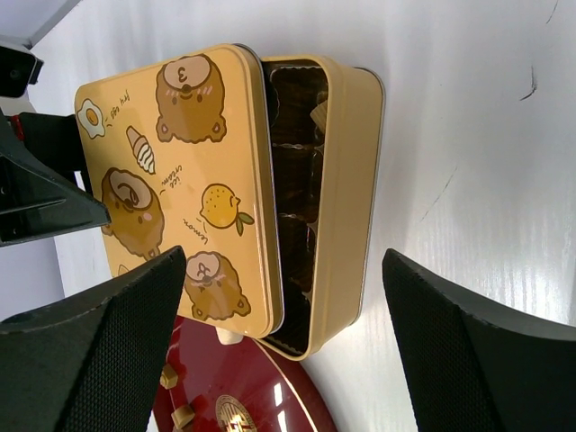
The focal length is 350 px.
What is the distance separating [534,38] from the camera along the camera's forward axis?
0.531ft

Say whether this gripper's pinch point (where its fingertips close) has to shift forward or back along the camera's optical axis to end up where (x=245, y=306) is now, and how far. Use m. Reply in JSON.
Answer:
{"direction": "forward", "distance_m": 0.066}

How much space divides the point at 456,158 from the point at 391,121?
0.044 m

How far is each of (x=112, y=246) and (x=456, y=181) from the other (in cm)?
26.5

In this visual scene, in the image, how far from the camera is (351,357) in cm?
26.2

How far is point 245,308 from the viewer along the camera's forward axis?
0.709ft

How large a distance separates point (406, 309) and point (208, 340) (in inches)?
12.18

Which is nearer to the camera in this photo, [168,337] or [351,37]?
[168,337]

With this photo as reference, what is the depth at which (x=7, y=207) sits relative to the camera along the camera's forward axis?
0.804ft

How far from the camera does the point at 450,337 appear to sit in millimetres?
87

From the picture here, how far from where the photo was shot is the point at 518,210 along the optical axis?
17.6 cm

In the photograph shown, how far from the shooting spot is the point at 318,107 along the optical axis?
0.665 feet

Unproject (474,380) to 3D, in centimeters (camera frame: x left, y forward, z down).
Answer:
(-4.0, 7.6, 3.6)

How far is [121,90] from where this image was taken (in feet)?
0.797

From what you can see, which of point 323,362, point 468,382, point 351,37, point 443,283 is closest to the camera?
point 468,382

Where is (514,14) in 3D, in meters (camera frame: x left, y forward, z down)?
(-0.107, 0.165, -0.095)

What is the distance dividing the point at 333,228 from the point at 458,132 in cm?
8.5

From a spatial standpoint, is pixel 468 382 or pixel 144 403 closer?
pixel 468 382

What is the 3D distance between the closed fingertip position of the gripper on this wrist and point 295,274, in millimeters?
70

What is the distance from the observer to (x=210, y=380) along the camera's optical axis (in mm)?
394

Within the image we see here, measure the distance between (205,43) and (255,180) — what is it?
189 mm

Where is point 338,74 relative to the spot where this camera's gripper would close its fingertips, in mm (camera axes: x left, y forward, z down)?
(-27, 25, -88)

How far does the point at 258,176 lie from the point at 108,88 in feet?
0.487

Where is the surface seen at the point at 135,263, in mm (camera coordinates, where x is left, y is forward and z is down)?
(123, 281, 38)

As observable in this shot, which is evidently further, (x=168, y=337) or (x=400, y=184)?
(x=400, y=184)

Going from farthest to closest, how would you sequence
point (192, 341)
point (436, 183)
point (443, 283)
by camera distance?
point (192, 341) → point (436, 183) → point (443, 283)

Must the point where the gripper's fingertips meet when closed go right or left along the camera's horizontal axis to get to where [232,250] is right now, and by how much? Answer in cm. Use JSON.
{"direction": "left", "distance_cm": 3.1}
